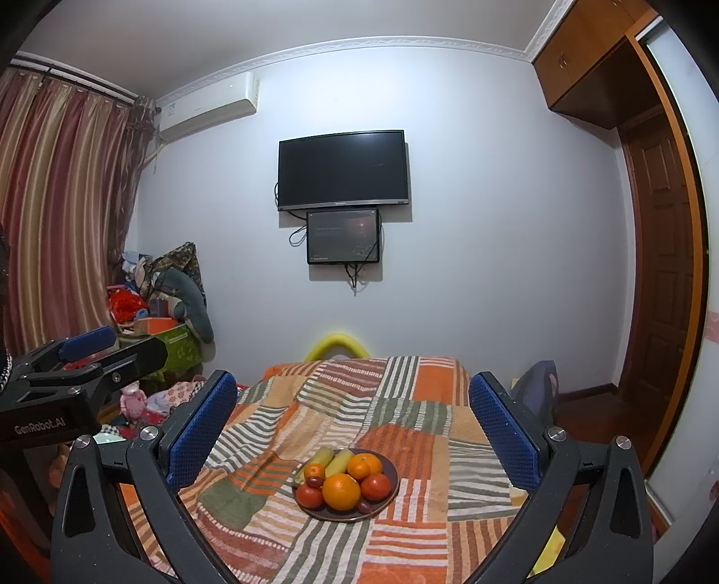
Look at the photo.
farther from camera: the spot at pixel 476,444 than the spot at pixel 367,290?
No.
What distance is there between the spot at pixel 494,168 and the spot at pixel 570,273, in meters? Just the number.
0.80
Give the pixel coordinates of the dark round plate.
390,498
